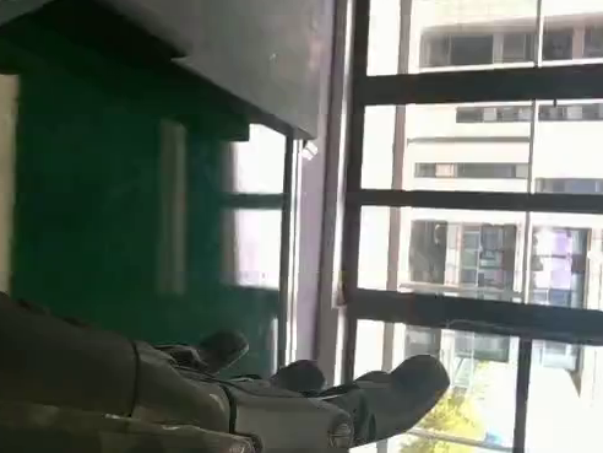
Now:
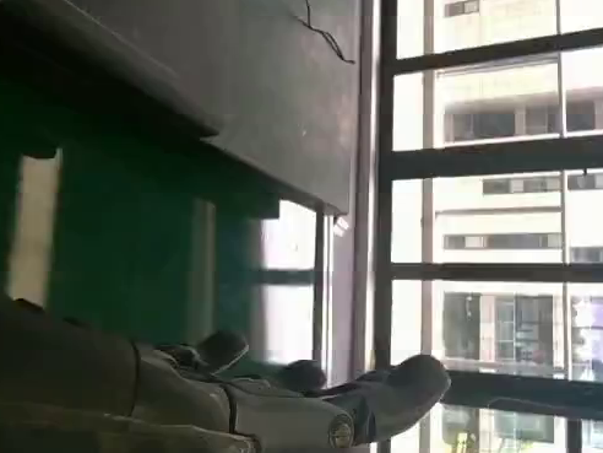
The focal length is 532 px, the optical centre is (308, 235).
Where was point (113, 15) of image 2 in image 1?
out of view
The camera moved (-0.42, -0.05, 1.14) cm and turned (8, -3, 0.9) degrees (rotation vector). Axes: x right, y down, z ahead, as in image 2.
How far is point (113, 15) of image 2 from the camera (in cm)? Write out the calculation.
Match in image 1: out of view, so can't triangulate
Depth ≈ 31.3 cm
